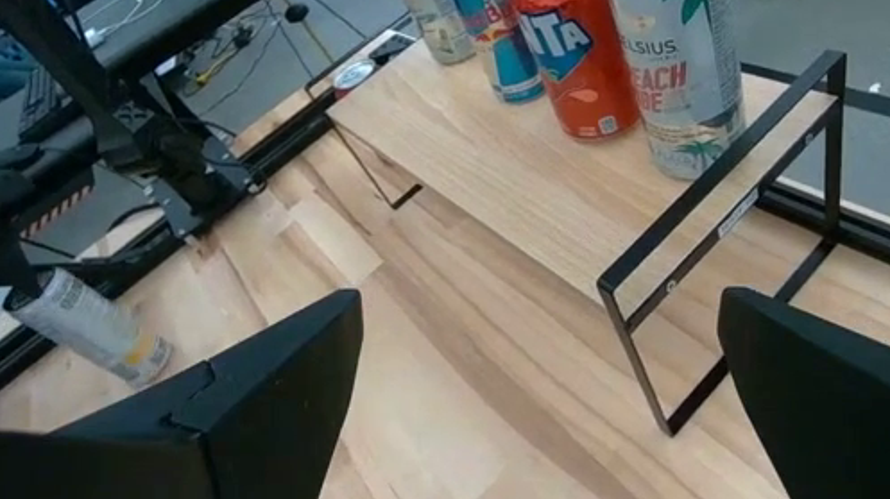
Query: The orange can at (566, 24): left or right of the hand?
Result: The answer is right.
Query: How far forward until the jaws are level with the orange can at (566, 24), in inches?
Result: Looks like 9.9 in.
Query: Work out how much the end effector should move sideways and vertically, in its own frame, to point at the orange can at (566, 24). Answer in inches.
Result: It's 1.2 in right and 1.5 in up.
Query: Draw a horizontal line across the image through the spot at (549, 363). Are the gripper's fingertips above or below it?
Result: The gripper's fingertips appear above the spot at (549, 363) in the image.
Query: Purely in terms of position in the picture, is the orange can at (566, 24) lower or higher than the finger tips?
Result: In the picture, the orange can at (566, 24) appears higher than the finger tips.
